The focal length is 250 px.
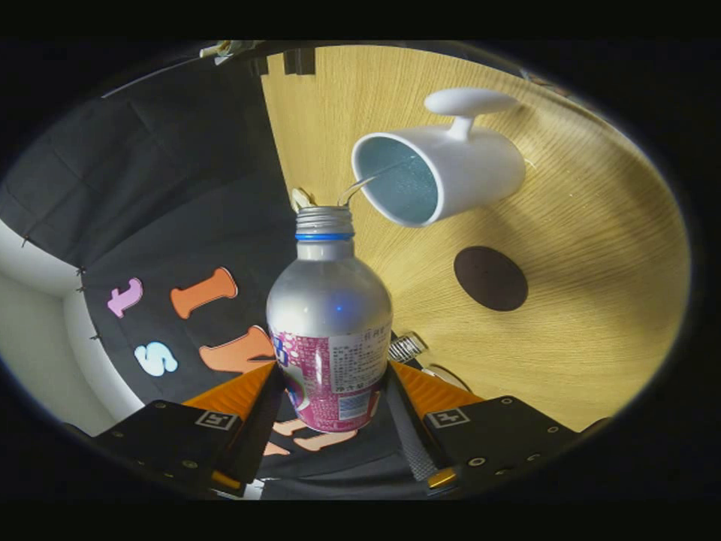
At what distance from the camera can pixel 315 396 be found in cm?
10.6

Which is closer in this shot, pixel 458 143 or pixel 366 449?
pixel 458 143

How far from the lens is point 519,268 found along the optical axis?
0.153 meters

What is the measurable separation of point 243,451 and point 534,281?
19.7 centimetres

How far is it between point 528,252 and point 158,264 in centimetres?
83.3

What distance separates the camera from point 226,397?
3.29 inches

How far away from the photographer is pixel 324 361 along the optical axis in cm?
9.9

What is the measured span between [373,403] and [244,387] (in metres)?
0.075

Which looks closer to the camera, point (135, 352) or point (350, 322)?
point (350, 322)

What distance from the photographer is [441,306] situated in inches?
11.20

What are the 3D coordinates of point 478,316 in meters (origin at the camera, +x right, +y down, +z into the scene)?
(0.122, 0.052, 0.227)

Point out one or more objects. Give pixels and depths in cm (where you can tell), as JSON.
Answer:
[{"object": "white cup", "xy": [438, 173]}, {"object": "dark round coaster", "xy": [490, 278], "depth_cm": 18.6}, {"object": "silver bottle", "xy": [327, 315], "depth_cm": 9.5}, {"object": "booth wall", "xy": [177, 173]}]

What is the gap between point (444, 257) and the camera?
0.226 metres

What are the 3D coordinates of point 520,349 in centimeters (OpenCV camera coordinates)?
(15.6, 8.2, 18.7)

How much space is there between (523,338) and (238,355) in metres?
0.675

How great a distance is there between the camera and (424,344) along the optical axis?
0.394 m

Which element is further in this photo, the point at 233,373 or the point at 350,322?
the point at 233,373

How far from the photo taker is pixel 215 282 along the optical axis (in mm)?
600
